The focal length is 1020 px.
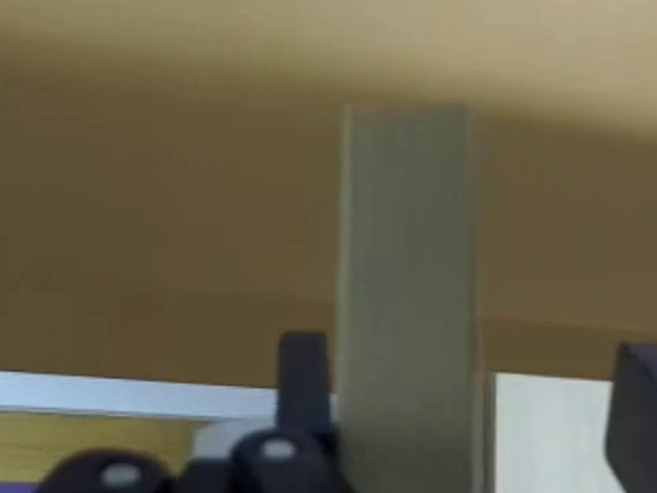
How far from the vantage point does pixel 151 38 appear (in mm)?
821

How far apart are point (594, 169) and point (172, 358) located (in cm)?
44.3

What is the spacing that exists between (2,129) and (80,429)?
0.332 meters

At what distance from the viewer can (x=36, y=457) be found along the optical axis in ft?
1.647

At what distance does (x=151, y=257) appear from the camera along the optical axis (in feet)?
2.580

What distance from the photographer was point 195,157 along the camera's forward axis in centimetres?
81.6

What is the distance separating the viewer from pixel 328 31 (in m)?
0.886

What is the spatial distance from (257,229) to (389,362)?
0.687m

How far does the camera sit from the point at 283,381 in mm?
148

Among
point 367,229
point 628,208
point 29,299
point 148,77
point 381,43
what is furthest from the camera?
point 628,208

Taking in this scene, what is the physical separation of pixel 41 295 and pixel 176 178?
14.1cm

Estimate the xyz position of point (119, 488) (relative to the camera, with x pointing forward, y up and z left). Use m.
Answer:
(0.113, -0.027, 0.023)

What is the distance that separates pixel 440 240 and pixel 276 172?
703 millimetres

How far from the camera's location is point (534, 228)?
3.047ft

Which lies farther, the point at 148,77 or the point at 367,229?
the point at 148,77

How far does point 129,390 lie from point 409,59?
1.732ft

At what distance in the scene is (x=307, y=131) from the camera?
85.9 cm

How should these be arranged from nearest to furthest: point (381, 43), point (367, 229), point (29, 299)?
point (367, 229) < point (29, 299) < point (381, 43)

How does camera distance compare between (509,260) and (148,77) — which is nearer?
(148,77)

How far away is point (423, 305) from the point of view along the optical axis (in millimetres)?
143

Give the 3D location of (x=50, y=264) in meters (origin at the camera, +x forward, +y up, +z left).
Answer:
(0.755, -0.014, 0.207)

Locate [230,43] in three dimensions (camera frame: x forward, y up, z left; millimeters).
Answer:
(847, 166, 81)

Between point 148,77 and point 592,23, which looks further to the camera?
point 592,23
